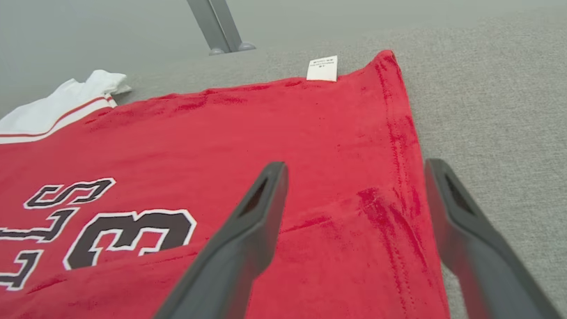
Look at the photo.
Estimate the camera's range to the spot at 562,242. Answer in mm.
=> Roughly 152mm.
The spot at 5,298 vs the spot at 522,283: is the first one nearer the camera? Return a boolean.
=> False
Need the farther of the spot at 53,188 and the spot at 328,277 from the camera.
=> The spot at 53,188.
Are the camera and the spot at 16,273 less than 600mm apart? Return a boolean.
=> True
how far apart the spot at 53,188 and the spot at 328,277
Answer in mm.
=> Roughly 233mm.
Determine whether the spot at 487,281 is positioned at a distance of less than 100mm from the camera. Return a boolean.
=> True
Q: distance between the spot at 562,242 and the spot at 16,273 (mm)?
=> Roughly 317mm.
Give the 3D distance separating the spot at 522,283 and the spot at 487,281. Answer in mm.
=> Roughly 6mm.
